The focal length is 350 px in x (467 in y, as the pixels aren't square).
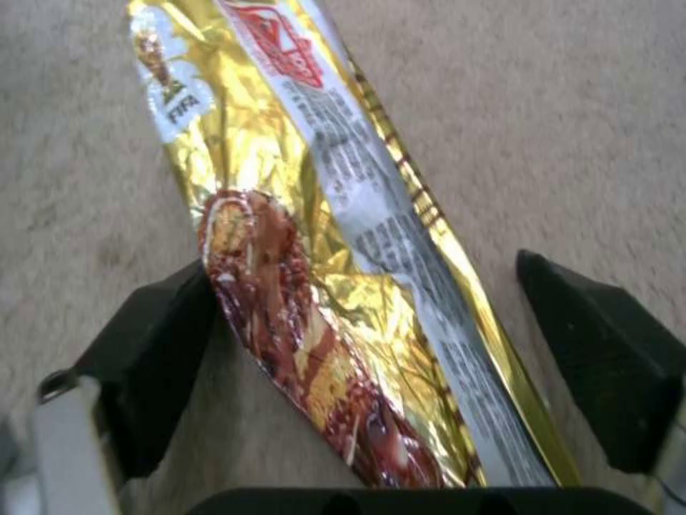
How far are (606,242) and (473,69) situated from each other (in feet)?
0.24

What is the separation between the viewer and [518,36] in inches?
6.15

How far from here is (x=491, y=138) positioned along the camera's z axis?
0.14 m

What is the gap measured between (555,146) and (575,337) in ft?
0.24

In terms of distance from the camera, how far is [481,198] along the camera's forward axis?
13.2cm

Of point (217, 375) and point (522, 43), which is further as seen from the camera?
point (522, 43)

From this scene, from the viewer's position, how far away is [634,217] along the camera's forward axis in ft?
0.44

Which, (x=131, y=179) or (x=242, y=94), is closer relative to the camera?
(x=242, y=94)

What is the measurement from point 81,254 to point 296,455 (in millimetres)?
89

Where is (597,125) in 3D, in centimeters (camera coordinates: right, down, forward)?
(10.5, -4.1, 14.5)

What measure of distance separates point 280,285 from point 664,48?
0.19 metres

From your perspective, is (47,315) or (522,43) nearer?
(47,315)

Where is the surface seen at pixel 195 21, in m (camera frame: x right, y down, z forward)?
(-0.046, -0.054, 0.106)

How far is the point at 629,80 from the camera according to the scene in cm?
15.3

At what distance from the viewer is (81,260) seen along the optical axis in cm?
11.7

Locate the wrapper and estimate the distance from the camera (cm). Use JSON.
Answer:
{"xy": [336, 271], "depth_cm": 9.7}

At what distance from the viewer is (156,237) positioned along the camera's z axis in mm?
122

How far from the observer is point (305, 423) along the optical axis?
0.10m
